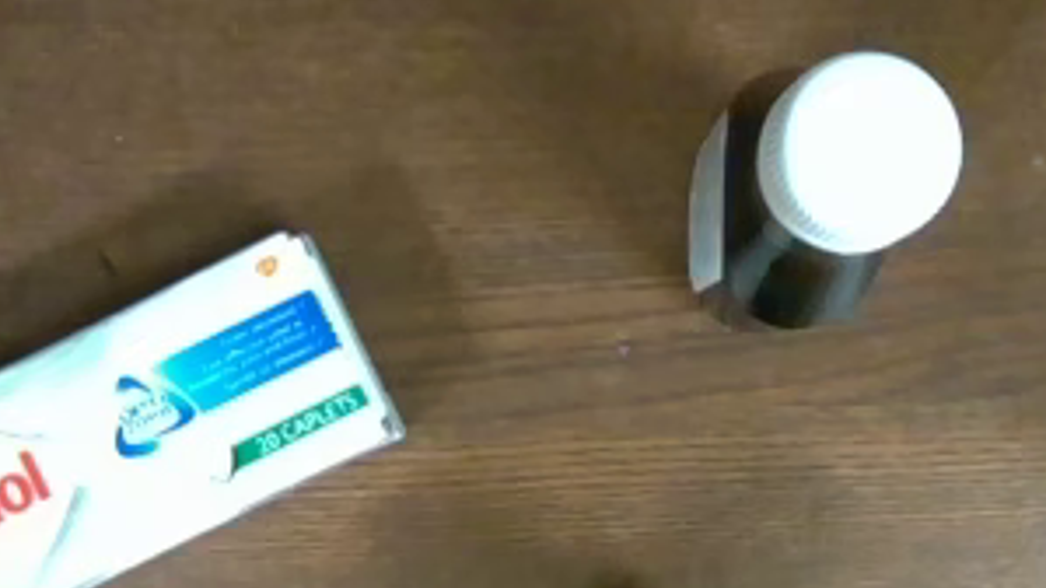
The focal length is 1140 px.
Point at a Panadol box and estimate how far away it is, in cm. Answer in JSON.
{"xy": [75, 463], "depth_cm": 23.7}
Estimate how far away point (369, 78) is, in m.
0.280
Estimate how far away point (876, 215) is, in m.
0.180
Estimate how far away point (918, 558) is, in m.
0.286
